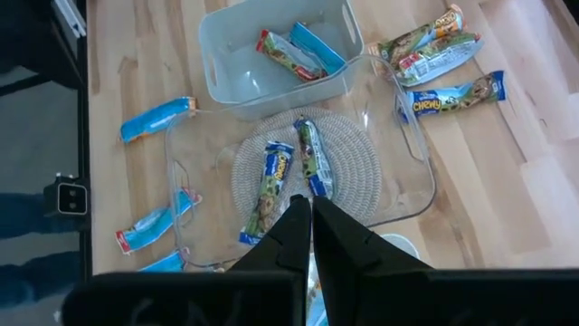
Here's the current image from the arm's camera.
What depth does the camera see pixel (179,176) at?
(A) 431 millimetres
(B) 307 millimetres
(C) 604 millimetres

A

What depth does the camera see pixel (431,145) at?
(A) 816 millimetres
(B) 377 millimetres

B

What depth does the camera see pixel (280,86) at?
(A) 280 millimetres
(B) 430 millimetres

B

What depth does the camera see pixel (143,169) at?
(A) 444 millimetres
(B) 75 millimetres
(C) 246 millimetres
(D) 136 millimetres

A

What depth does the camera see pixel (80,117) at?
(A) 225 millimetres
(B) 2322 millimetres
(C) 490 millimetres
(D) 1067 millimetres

C

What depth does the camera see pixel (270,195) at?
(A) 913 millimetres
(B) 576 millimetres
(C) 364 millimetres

C

